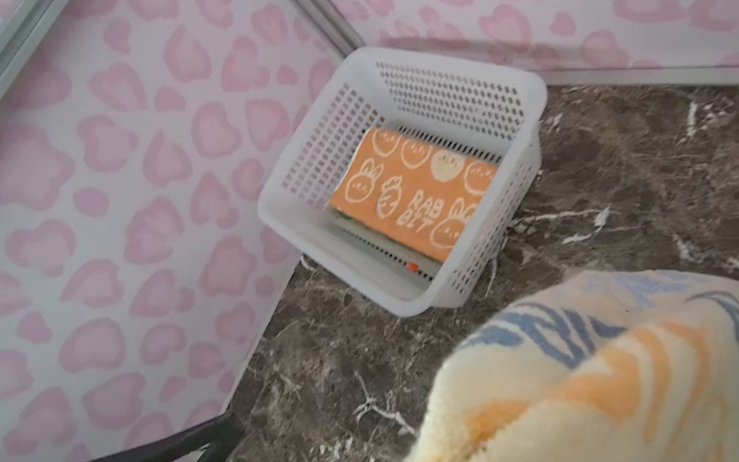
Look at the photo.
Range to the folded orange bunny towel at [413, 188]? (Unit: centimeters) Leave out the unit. 61.5
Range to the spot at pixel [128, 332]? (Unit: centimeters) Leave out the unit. 70.0
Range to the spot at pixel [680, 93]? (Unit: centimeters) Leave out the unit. 47.7
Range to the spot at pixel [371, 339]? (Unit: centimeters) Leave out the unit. 60.8
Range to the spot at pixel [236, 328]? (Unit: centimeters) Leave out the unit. 80.0
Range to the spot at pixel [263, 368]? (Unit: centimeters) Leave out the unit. 71.1
